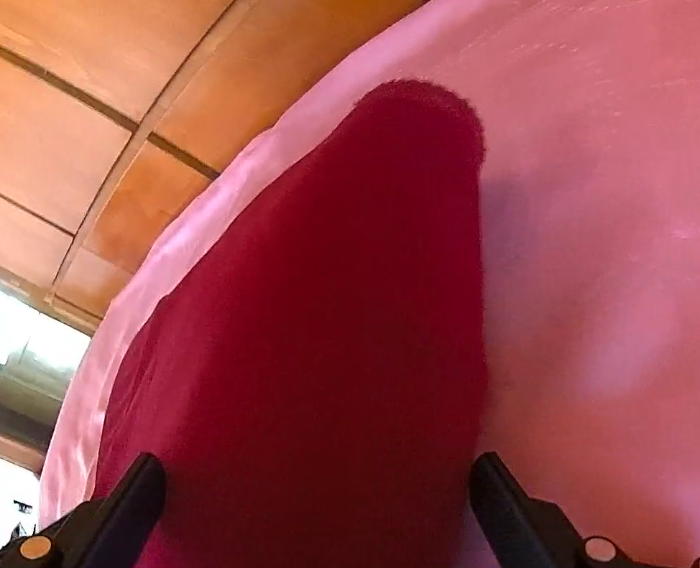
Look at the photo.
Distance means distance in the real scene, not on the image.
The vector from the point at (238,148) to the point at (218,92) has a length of four inches.
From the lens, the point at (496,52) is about twelve inches away.
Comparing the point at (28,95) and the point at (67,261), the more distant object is the point at (67,261).
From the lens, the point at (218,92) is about twenty inches away.
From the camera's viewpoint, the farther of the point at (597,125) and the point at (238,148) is the point at (238,148).
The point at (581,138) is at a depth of eight inches.
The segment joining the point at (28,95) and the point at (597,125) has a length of twenty-seven inches.
